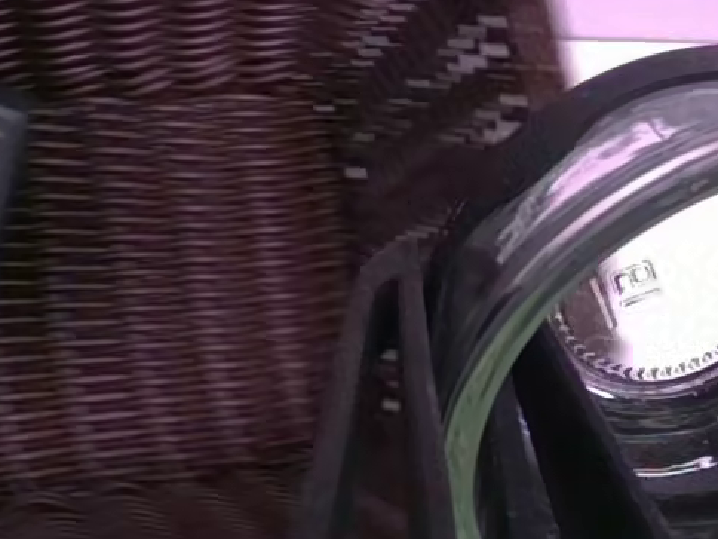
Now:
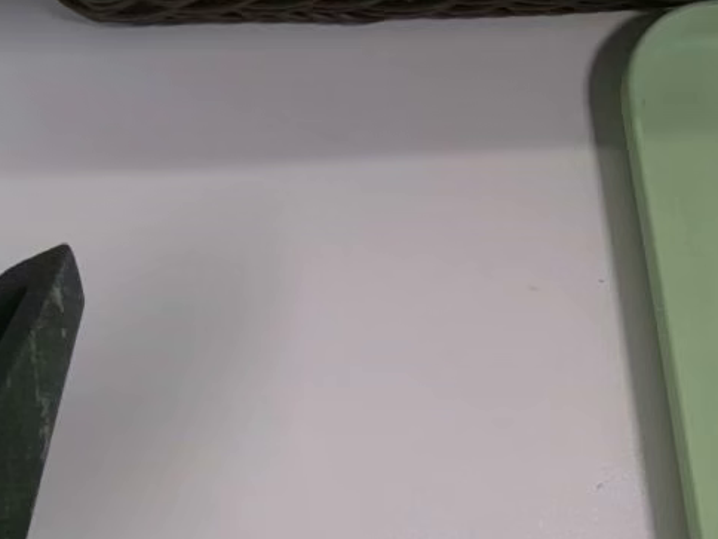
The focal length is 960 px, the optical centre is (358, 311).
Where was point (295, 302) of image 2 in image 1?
out of view
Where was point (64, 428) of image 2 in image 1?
out of view
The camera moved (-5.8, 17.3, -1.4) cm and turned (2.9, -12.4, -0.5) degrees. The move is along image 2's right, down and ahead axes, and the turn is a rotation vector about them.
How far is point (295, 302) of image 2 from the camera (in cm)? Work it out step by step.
Match in image 1: out of view, so can't triangulate
Depth ≈ 28.2 cm
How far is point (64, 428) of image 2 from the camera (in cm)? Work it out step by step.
Match in image 1: out of view, so can't triangulate
Depth ≈ 26.5 cm
